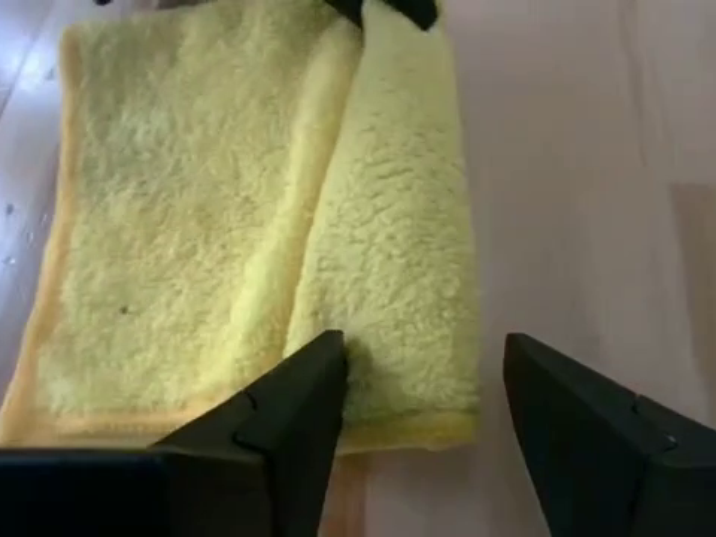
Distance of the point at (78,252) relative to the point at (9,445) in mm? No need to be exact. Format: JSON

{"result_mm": 54}

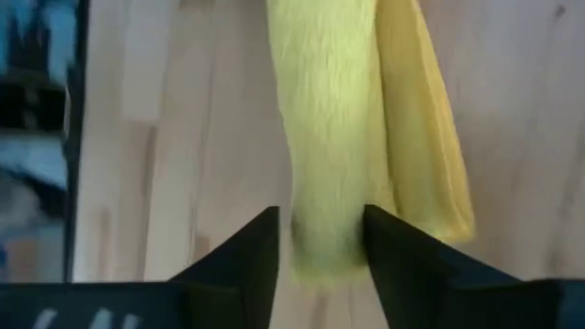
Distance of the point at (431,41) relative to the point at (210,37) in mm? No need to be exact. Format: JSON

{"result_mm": 114}

